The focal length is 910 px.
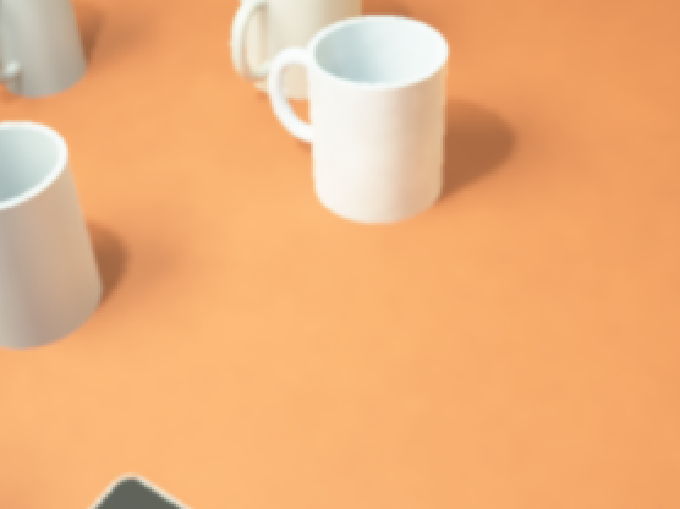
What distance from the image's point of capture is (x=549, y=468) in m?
0.45

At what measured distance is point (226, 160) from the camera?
2.048 feet

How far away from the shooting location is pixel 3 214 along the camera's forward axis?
1.435 ft

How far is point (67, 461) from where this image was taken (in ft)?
1.48

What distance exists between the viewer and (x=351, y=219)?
576mm

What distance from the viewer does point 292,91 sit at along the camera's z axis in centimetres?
67.3
